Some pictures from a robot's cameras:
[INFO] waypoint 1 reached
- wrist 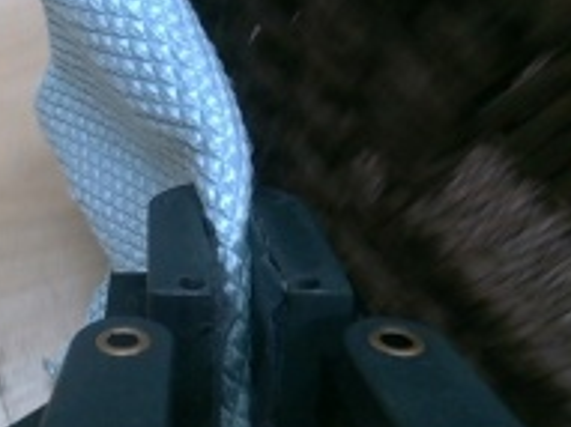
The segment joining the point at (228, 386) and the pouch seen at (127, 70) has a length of 5.1 centimeters.
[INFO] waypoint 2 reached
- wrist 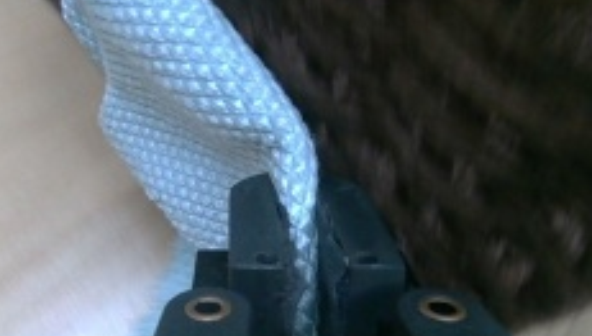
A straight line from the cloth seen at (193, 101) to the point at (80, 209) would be 7.8 centimeters long.
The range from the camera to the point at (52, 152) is 17.1 centimeters.
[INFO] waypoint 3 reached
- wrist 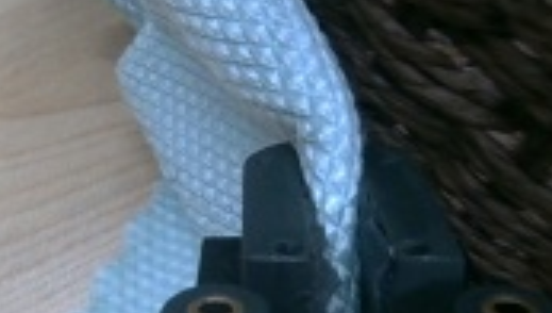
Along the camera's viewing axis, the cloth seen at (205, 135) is 12.5 centimeters out.
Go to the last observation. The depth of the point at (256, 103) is 10.4 centimeters.
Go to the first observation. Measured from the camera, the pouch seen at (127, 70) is 10.1 centimeters away.
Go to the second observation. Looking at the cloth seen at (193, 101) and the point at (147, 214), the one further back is the point at (147, 214).
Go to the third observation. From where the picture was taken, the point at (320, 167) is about 9.6 centimeters away.
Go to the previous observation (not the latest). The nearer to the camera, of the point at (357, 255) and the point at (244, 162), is the point at (357, 255).
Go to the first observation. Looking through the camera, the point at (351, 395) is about 7.3 centimeters away.
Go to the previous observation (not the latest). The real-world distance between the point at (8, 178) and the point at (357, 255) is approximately 12.9 centimeters.
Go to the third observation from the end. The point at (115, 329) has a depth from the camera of 7.2 centimeters.
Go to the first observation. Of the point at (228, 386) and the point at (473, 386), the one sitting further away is the point at (228, 386).
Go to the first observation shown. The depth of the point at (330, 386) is 8.1 centimeters.
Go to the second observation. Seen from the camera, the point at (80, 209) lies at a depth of 16.3 centimeters.
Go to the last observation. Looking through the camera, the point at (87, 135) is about 15.5 centimeters away.
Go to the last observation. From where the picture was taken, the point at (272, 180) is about 9.4 centimeters away.
